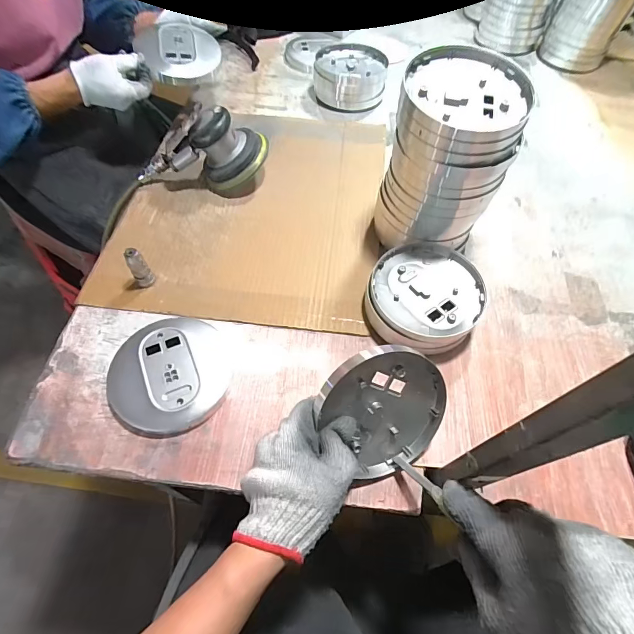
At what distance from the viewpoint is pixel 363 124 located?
0.695m

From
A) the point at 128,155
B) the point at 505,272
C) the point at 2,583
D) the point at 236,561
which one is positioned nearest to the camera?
the point at 236,561

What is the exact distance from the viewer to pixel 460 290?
47.7 centimetres

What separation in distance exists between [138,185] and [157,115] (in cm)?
25.5

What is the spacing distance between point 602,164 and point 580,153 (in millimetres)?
41

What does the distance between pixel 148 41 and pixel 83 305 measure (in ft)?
1.405

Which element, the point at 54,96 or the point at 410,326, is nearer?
the point at 410,326

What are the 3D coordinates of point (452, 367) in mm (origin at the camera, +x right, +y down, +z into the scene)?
(162, 60, 461)

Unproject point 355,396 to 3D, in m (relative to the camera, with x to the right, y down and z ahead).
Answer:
(0.036, 0.076, 0.367)

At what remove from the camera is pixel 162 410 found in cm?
40.2

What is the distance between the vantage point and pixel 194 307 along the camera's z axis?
0.493 m

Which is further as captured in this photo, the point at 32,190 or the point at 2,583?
the point at 2,583

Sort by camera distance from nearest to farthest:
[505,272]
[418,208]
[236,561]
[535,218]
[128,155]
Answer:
[236,561]
[418,208]
[505,272]
[535,218]
[128,155]

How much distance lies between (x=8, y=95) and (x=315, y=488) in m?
0.647

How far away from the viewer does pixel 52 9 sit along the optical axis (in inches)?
21.74

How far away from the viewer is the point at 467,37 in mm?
873

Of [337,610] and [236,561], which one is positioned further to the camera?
[337,610]

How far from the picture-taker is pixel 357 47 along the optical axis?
738mm

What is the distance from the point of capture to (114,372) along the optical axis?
0.430 m

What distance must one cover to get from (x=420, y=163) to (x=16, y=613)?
1242mm

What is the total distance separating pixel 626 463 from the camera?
0.407 m

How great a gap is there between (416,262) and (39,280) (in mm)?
1288

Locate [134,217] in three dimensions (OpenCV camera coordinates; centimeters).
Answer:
(-26.4, -14.5, 55.8)
